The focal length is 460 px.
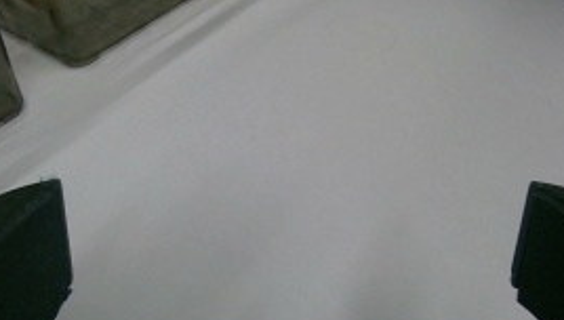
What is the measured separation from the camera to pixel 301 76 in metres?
0.231

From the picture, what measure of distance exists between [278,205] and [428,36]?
0.155 meters

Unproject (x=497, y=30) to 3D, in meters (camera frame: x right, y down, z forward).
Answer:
(0.128, -0.077, 0.281)

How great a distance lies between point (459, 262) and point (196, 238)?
92mm

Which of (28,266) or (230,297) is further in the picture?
(230,297)

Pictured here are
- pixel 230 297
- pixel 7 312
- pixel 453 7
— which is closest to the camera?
pixel 7 312

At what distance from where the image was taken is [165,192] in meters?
0.172

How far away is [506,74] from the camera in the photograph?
24.9 centimetres

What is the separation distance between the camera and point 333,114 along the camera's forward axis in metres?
0.212

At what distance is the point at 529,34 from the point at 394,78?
0.105 metres

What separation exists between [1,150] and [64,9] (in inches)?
2.70

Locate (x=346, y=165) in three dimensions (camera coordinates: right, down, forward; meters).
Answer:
(0.026, 0.002, 0.191)

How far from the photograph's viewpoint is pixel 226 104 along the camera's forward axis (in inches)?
8.31

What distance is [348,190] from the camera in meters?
0.181

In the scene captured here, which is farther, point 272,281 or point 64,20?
point 64,20

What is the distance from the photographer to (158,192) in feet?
0.563

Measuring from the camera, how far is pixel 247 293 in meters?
0.146

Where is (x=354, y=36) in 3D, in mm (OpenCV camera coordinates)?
(40, -70, 262)

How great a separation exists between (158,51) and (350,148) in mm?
114

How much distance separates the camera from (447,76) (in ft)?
0.794

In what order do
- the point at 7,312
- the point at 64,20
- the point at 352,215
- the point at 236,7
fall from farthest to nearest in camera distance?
the point at 236,7, the point at 64,20, the point at 352,215, the point at 7,312

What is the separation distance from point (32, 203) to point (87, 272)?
0.080m

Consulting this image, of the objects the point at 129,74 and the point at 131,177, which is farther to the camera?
the point at 129,74
